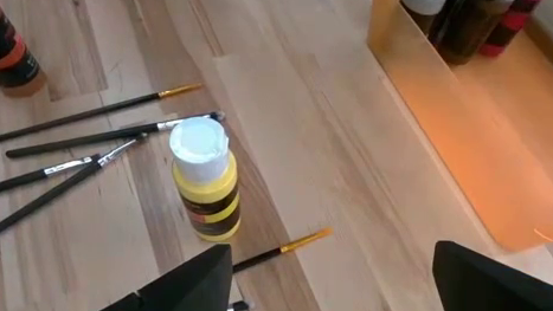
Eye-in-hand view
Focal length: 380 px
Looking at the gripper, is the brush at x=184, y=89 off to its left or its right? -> left
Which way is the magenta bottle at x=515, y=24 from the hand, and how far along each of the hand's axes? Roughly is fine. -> right 18 cm, up 8 cm and forward 28 cm
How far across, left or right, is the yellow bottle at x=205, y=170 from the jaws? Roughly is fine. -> left 6 cm
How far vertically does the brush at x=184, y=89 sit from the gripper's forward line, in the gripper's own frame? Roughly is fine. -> up 2 cm
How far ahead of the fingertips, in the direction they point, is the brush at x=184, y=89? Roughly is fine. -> 23 cm
